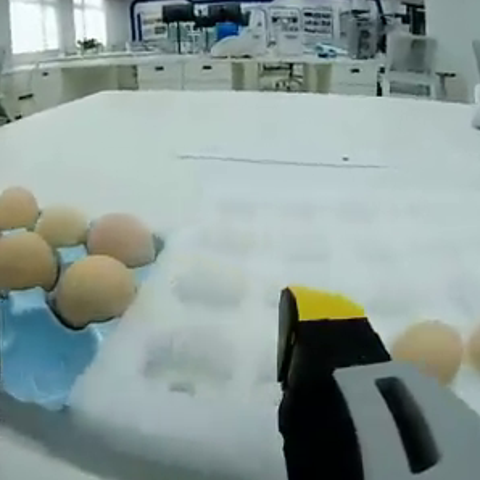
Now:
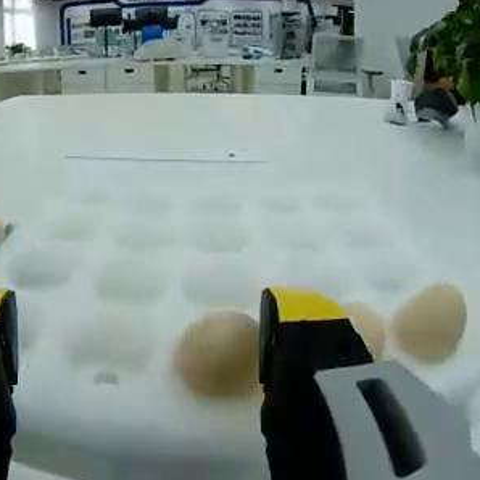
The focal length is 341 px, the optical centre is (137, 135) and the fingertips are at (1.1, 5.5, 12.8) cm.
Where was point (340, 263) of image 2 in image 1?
[451, 271]
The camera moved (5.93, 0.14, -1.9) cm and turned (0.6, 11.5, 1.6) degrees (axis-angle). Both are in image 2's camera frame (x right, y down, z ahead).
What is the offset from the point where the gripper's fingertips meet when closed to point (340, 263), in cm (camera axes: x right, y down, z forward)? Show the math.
In image 1: (451, 271)
Lens distortion: too large to triangulate
Depth by eye ≈ 17.2 cm
Right of the camera ≈ 12.5 cm
Down from the camera ≈ 7.9 cm
From the fingertips = (right, down, depth) − fingertips = (12.5, 7.9, 17.2) − (1.1, 5.5, 12.8) = (11.4, 2.4, 4.4) cm
If I closed now, would that point be between the fingertips? no
